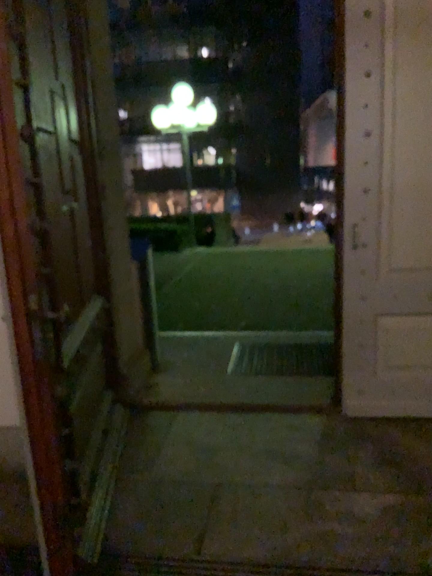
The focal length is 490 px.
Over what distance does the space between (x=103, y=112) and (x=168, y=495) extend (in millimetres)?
2286

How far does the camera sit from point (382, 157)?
2684 mm

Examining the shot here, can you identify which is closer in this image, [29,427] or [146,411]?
[29,427]

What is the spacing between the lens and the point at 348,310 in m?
2.89

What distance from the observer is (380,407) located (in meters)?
2.97

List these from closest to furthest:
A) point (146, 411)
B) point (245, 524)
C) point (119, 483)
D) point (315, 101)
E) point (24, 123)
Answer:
1. point (24, 123)
2. point (245, 524)
3. point (119, 483)
4. point (315, 101)
5. point (146, 411)

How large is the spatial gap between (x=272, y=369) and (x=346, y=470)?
1.33 meters

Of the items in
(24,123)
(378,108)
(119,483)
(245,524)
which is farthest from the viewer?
(378,108)

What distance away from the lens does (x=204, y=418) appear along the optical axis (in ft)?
10.0

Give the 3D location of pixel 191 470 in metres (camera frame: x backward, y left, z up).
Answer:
(-2.54, 0.12, -0.98)

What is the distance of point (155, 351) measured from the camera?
14.2 ft

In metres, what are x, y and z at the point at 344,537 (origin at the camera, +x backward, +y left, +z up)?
(-2.03, -0.54, -1.06)

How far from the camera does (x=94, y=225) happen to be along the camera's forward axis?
2818 millimetres

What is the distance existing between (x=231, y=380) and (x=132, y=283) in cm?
102

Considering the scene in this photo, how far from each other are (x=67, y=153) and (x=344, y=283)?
5.62 feet

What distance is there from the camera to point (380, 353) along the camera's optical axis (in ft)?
9.64

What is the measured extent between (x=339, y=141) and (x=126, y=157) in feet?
5.10

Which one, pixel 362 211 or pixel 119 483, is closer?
pixel 119 483

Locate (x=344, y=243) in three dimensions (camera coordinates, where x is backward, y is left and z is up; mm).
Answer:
(-2842, -752, 225)

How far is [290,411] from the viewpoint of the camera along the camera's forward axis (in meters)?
3.08

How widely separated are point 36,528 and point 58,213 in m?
1.19

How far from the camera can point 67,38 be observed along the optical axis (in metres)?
2.44

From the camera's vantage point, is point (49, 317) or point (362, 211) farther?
point (362, 211)
